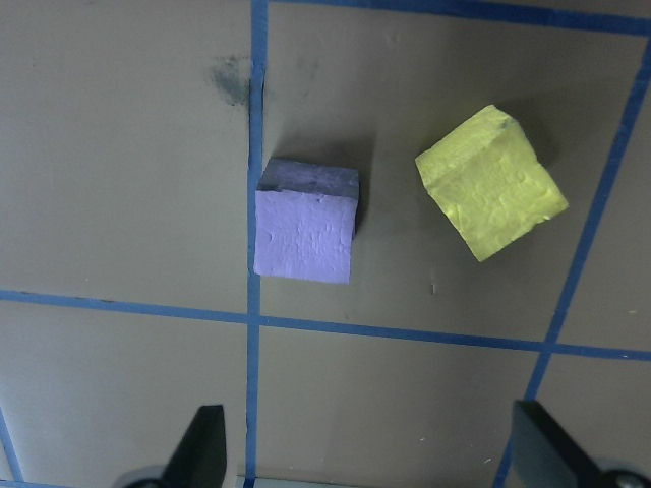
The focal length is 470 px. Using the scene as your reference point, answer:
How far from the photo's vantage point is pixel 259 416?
427 mm

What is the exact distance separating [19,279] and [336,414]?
28.7cm

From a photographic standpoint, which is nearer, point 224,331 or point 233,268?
point 233,268

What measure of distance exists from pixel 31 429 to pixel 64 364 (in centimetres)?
9.8

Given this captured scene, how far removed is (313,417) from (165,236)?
20.9 cm

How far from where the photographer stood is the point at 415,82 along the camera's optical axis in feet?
0.979

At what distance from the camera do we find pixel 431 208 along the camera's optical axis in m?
0.334

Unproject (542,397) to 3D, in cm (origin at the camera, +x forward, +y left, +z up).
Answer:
(40.4, -18.2, -13.4)

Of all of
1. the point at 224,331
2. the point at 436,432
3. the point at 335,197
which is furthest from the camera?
the point at 436,432

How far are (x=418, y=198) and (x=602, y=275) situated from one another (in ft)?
0.500

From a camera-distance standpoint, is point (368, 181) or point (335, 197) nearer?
point (335, 197)

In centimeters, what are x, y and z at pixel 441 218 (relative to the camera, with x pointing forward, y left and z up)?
(33.6, -7.9, 1.7)

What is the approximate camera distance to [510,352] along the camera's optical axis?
1.260 ft

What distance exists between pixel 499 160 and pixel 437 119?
0.213 ft

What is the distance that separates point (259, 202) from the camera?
0.896 ft

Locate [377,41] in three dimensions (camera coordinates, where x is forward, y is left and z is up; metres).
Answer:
(0.289, -0.029, 0.123)

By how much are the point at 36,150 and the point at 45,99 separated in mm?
39

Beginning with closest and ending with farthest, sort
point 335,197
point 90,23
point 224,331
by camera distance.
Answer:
point 335,197
point 90,23
point 224,331

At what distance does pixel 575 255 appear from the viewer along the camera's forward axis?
344 mm

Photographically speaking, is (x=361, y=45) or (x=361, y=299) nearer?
(x=361, y=45)

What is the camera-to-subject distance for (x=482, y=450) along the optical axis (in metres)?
0.435

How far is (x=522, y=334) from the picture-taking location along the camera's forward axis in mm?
377

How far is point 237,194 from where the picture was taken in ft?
1.100
